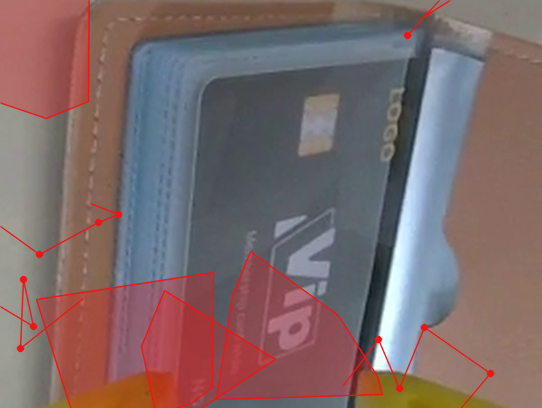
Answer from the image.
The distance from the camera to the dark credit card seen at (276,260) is 5.7 inches.
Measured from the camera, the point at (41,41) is 4.6 inches away.
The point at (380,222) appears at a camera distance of 6.2 inches.
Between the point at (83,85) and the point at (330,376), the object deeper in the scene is the point at (330,376).
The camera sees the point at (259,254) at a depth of 5.5 inches.
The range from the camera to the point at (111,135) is 5.0 inches.
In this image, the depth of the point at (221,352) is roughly 5.7 inches.
